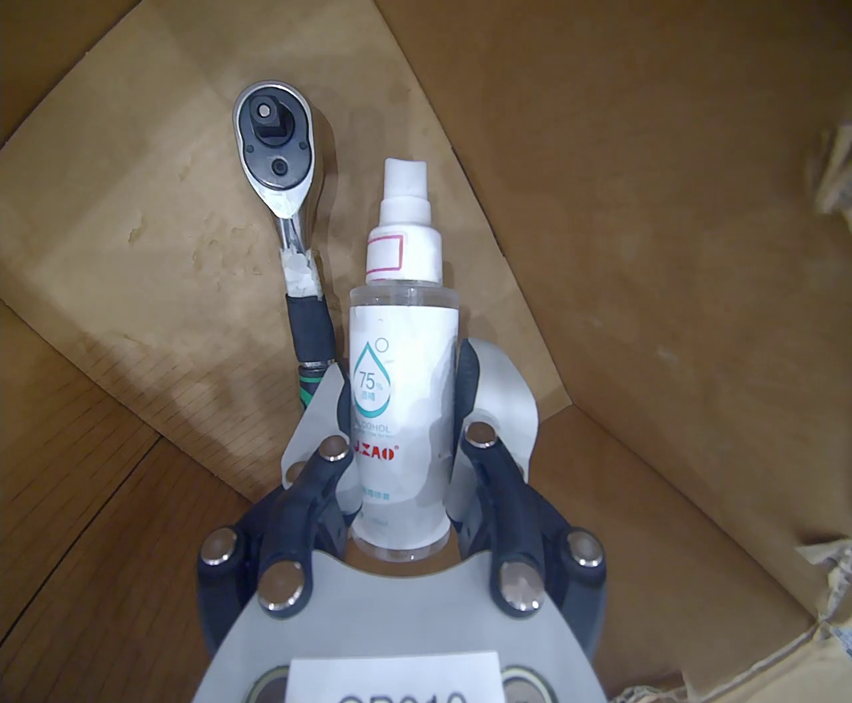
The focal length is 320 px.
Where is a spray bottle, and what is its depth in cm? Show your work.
Location: (403, 321)
Edges: (404, 160), (404, 556)
Apparent size = 556 - 160 = 396 px
True size ≈ 14.2 cm
Depth = focal length * true size / apparent size = 320 * 14.2 / 396 = 11.5 cm
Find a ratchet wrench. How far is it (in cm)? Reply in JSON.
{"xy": [275, 150], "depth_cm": 12.0}
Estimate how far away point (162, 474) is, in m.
0.166
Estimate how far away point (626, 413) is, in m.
0.155
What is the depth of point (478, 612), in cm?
5.4
